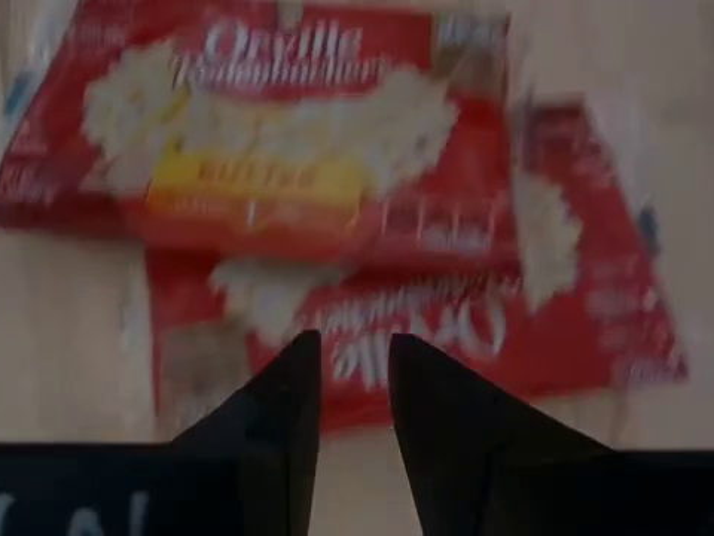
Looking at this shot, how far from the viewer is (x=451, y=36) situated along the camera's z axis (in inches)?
7.52

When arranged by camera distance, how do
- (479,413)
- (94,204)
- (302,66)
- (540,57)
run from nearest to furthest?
(479,413)
(94,204)
(302,66)
(540,57)

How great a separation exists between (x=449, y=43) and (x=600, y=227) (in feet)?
0.289

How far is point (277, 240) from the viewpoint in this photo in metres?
0.154

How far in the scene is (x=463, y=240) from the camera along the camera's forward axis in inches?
6.20

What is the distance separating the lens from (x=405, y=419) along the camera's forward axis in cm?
9.2

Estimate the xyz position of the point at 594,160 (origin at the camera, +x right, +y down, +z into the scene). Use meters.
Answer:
(0.088, -0.040, 0.187)

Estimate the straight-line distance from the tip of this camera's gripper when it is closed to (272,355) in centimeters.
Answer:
5.1

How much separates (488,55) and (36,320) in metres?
0.189

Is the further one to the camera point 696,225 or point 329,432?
point 696,225

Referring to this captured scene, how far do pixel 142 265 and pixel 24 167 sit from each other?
0.050 metres

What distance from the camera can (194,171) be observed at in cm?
15.7

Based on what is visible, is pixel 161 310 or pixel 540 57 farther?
pixel 540 57

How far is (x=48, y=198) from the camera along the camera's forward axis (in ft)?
0.488

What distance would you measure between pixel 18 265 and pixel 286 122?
10.4cm

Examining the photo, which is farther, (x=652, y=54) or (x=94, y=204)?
(x=652, y=54)

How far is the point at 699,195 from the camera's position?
0.195 m

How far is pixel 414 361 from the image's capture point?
8.8 centimetres

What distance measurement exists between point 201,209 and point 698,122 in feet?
0.650

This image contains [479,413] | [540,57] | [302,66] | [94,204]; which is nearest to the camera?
[479,413]

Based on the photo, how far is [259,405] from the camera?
0.068 meters

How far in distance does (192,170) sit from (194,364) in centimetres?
6.4

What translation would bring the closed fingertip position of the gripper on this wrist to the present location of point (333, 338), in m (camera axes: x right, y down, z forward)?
(-0.009, 0.003, 0.045)

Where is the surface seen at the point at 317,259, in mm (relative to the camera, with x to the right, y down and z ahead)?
(-13, -3, 155)

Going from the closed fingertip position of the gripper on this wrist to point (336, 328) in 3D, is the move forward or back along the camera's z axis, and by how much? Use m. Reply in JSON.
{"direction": "forward", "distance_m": 0.046}

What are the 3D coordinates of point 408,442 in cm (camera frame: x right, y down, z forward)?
(1.0, 3.3, 9.2)

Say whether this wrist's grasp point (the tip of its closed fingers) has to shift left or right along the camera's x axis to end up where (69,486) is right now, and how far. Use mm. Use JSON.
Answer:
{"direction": "left", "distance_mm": 21}
